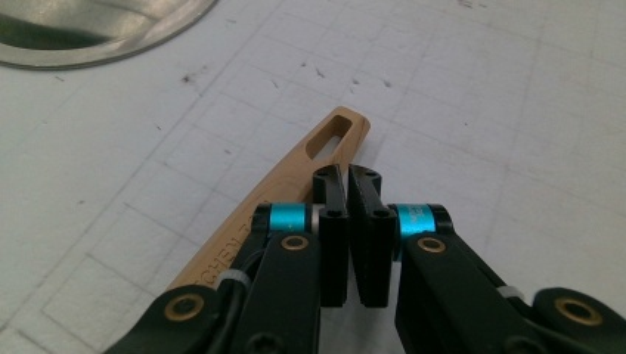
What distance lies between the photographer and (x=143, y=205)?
0.11 metres

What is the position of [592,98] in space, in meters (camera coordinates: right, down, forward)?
(0.123, -0.035, 0.140)

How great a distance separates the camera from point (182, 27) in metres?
0.15

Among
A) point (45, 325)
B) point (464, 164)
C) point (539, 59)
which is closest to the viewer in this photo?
point (45, 325)

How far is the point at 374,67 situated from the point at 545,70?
0.08 metres

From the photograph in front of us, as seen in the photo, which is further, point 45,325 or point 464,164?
point 464,164

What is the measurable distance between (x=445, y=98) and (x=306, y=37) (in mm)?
71

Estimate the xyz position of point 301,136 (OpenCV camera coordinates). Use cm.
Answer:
(-0.5, -1.6, 12.8)

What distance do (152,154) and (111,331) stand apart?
0.06m

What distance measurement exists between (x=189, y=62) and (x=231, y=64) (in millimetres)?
19

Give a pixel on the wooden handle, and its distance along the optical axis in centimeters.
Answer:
(296, 177), 9.5 centimeters

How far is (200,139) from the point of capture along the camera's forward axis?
4.99 inches

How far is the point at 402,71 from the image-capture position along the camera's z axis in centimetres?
14.6

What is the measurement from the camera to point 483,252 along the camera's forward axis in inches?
4.24

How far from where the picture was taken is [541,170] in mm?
123

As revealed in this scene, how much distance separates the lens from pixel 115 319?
0.10 m

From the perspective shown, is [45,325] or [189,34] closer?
[45,325]

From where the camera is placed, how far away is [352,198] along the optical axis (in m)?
0.09
